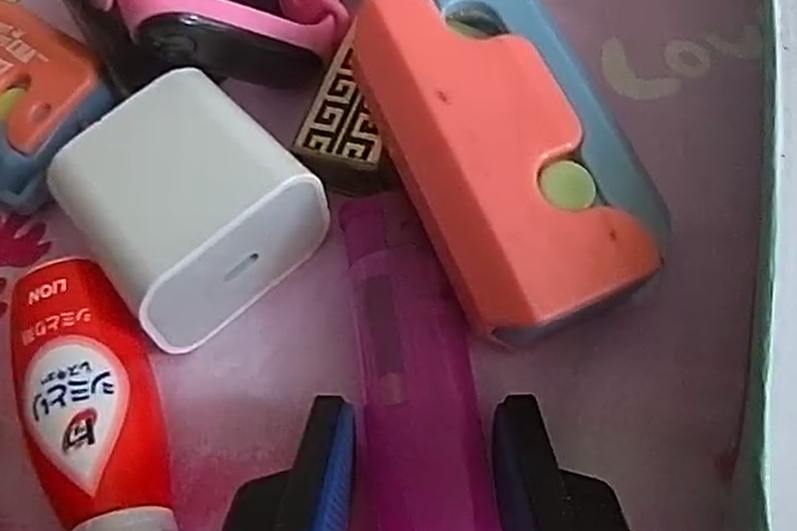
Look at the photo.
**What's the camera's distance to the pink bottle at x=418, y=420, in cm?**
11.8

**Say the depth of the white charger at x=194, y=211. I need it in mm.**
125

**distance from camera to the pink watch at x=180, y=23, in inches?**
5.5

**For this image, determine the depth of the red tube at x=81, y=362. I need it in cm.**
12.0

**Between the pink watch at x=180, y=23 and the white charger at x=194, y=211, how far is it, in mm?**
42

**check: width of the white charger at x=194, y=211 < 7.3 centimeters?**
yep

